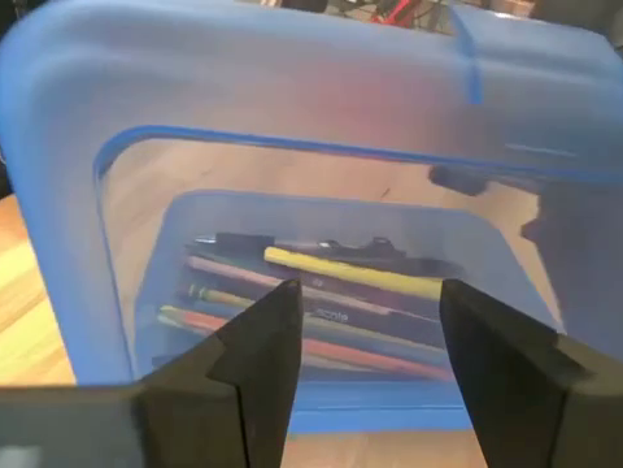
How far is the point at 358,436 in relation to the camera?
198 mm

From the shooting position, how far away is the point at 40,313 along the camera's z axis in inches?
9.13

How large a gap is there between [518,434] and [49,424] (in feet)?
0.229

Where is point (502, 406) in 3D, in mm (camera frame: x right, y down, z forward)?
(36, 32, 76)

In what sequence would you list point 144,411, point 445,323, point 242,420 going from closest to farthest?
point 144,411 < point 242,420 < point 445,323

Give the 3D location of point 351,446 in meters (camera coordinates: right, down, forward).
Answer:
(0.019, 0.098, 0.193)

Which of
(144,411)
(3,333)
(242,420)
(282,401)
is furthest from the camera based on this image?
(3,333)

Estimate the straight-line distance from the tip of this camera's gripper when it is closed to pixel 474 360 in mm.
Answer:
28

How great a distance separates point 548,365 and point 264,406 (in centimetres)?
4.5

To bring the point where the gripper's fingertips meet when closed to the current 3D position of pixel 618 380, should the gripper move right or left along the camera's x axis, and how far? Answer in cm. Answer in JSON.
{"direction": "right", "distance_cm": 2.5}

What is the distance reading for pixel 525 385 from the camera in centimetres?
6.8

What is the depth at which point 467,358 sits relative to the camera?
9.1 cm

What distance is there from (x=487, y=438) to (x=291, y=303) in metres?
0.049

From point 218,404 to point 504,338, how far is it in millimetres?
51

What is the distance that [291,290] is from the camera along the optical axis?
95mm

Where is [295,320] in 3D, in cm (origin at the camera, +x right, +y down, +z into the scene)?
(-0.3, 1.8, 8.9)

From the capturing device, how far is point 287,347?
3.28 inches

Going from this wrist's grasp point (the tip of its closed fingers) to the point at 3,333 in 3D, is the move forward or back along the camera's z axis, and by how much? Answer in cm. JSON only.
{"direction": "forward", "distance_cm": 11.2}

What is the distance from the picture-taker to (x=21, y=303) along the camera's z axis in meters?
0.235

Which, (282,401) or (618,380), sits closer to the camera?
(618,380)

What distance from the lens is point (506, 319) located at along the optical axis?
78mm

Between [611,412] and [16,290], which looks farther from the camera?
[16,290]

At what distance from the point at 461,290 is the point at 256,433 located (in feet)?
0.183

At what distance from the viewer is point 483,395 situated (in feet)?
0.273

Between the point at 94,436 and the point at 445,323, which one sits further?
the point at 445,323

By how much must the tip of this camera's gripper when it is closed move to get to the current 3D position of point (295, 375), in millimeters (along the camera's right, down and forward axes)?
(-21, 12, -17)
